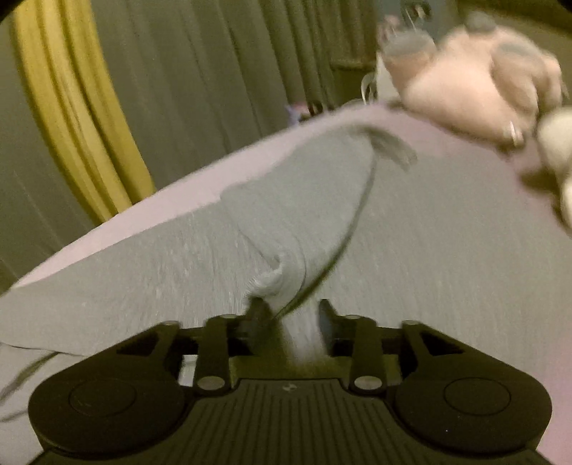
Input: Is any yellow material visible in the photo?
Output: Yes, there is.
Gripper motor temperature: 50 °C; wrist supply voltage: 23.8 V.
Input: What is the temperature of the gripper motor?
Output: The gripper motor temperature is 50 °C.
Input: Compute the depth of the spot at (231, 90) in camera coordinates. Measure in mm. Tell me briefly.
Output: The spot at (231, 90) is at a depth of 923 millimetres.
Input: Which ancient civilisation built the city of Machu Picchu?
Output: The Inca civilisation.
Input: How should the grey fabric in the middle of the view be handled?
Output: It should be grasped gently by a fold or an edge and lifted slowly so that it does not snag.
Input: How much distance separates the camera from the spot at (428, 287) in mm? Tell me briefly.
Output: The spot at (428, 287) sits 162 millimetres from the camera.
Input: Is the spot at (374, 237) set back farther from the camera than the spot at (302, 35)?
Output: No.
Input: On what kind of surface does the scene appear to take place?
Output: The scene appears to take place on a soft, fabric-covered surface.
Input: Which is nearest the camera out of the spot at (472, 265) and the spot at (475, 78)? Answer in a sentence.
Output: Looking at the spot at (472, 265) and the spot at (475, 78), what sits nearer the lens is the spot at (472, 265).
